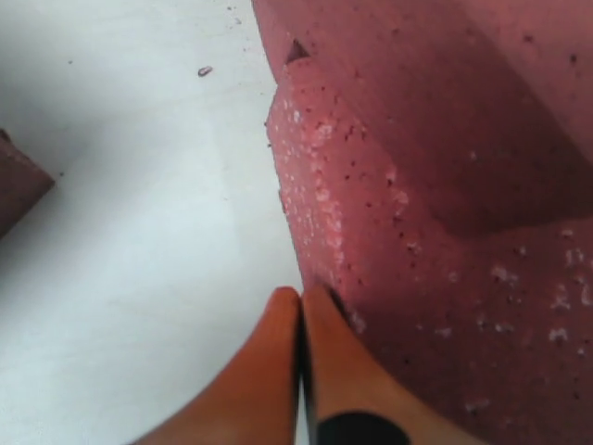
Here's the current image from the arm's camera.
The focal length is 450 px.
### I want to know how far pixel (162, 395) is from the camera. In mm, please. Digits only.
138

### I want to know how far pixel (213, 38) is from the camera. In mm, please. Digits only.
163

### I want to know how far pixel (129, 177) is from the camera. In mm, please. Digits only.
148

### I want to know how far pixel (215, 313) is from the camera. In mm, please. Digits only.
145

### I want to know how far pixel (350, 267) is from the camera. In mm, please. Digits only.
104

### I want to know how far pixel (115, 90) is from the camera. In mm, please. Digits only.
152

